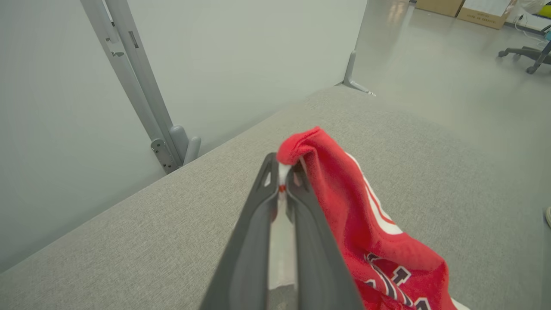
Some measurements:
- Camera distance of the partition post at (137, 85)? (Unit: mm) Digits only.
= 485
- What's nearer the camera in this picture, the spot at pixel (138, 140) or the spot at pixel (410, 16)?
= spot at pixel (138, 140)
- Tell me if the spot at pixel (337, 77) is beyond 560 mm from the camera. Answer yes or no.
= yes
- Of the spot at pixel (433, 20) and the spot at pixel (131, 38), which lies nearer to the camera?
= spot at pixel (131, 38)
- How far is the spot at pixel (485, 248) from where the picture was taken? (Unit: mm) Digits only.
= 268
- I need the actual distance from the spot at pixel (138, 140) to the partition post at (137, 85), not the on-screen one. (Unit: mm) Digits only.
= 142
- what is distance between the spot at pixel (253, 39) and the spot at pixel (433, 20)
(Unit: mm) Digits only.
= 3210
